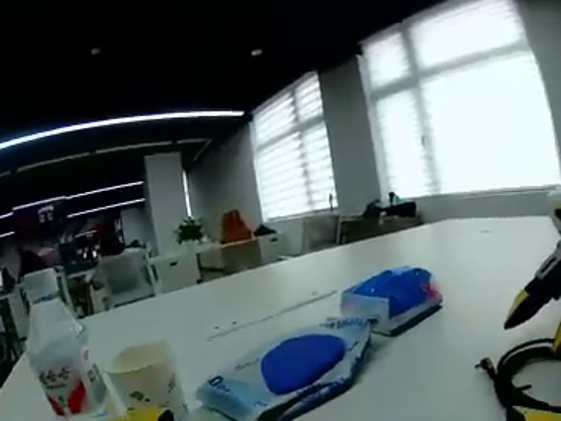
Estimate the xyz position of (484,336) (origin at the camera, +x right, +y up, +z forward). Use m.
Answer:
(0.241, -0.147, 0.308)

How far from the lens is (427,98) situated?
2.679m

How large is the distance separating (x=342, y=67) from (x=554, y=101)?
7.939 feet

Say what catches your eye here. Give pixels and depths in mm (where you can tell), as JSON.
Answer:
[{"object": "plastic bottle", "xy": [55, 357]}, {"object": "blue wipes pack", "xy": [288, 371], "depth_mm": 311}, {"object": "blue tissue pack", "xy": [392, 296], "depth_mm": 406}, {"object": "paper cup", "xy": [145, 374], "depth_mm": 230}]

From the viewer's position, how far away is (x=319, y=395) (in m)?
0.266

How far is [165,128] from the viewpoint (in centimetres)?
528.7

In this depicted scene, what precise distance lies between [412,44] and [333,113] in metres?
1.275

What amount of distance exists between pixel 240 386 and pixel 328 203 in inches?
144.56

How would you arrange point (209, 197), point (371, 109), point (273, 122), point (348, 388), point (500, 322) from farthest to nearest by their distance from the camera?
point (209, 197) → point (273, 122) → point (371, 109) → point (500, 322) → point (348, 388)

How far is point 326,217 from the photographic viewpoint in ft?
10.617

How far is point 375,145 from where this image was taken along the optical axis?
126.67 inches

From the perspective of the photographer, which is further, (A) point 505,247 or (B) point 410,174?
(B) point 410,174

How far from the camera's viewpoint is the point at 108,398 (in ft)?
0.704

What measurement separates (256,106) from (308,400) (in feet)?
17.237

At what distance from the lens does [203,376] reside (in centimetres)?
37.2

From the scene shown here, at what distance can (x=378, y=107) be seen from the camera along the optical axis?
10.561 ft

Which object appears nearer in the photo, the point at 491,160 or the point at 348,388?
the point at 348,388

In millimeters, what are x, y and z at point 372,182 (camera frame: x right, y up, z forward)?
(947, 307, 3260)
